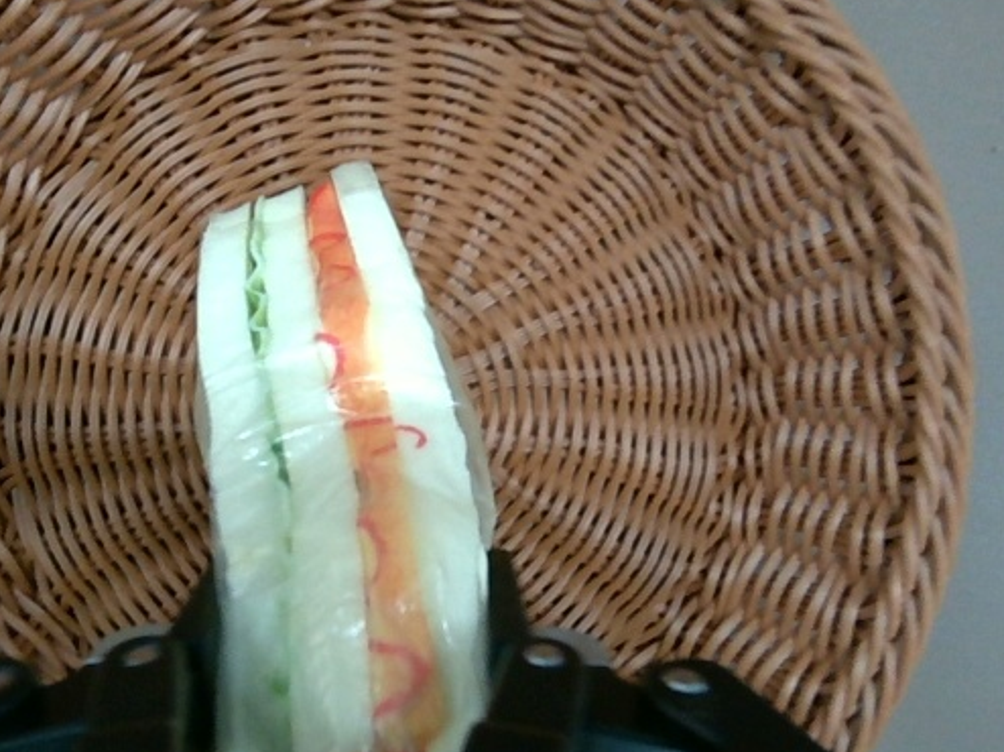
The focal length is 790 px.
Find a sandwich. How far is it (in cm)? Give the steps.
Location: (340, 492)
Edges: (212, 497), (488, 484)
Apparent span = √((488 - 212)² + (497 - 484)²) = 276 px
Physical span ≈ 5.1 cm
Depth = focal length × physical span / apparent span = 790 × 5.1 / 276 = 14.6 cm
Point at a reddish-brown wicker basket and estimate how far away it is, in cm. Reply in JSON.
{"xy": [685, 246], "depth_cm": 22.9}
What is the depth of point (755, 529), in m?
0.23
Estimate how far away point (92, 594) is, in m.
0.22
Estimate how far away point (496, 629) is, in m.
0.13
